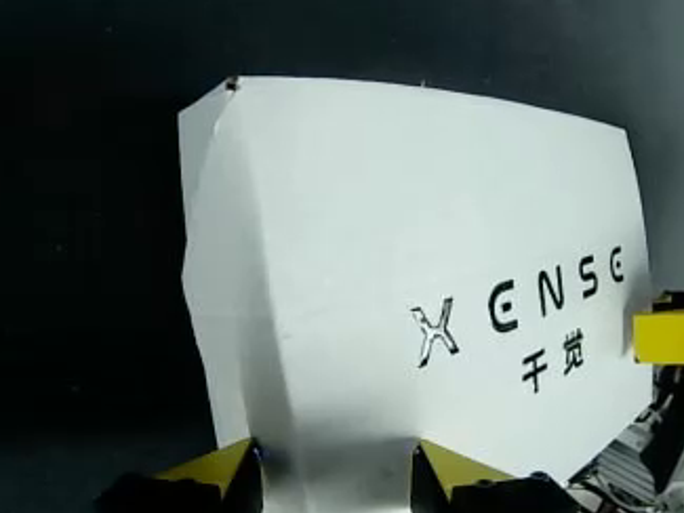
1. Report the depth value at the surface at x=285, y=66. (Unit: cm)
The surface at x=285, y=66 appears at a camera distance of 13.2 cm.
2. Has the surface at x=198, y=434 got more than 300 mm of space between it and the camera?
No.
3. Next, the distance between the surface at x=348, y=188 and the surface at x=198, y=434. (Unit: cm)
The direct distance between the surface at x=348, y=188 and the surface at x=198, y=434 works out to 10.0 cm.
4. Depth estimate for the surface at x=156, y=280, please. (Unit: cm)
The surface at x=156, y=280 has a depth from the camera of 12.5 cm.
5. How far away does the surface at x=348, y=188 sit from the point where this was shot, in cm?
The camera sees the surface at x=348, y=188 at a depth of 10.3 cm.
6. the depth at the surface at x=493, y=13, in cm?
The surface at x=493, y=13 appears at a camera distance of 17.4 cm.
